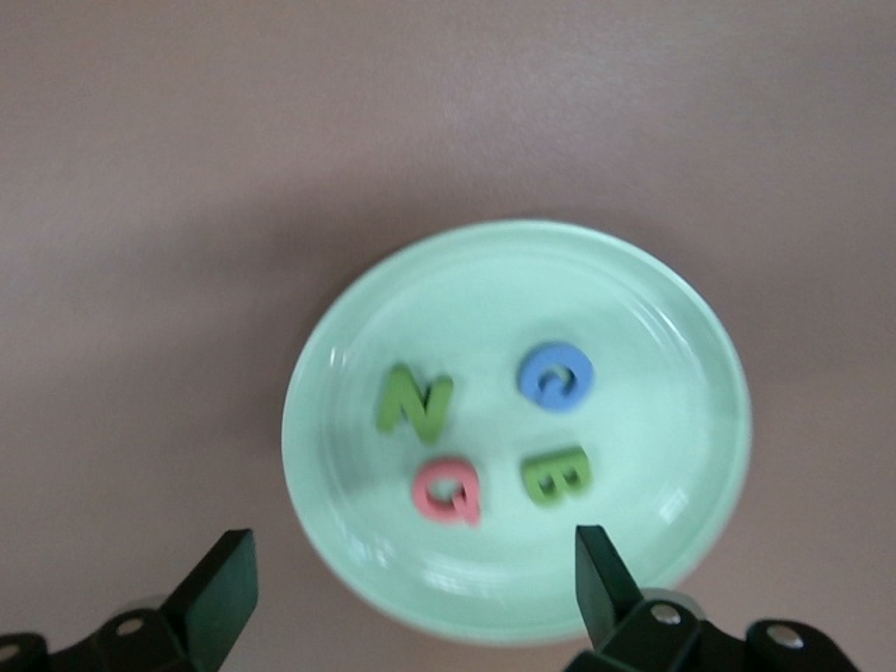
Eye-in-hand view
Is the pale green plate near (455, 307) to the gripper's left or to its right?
right
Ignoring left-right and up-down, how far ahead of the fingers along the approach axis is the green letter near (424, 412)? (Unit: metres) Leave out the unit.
0.082
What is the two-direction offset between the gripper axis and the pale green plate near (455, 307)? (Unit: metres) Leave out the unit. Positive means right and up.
[0.013, 0.064]
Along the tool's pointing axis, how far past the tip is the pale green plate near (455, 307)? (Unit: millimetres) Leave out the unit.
78
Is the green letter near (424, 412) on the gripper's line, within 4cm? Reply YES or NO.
YES.
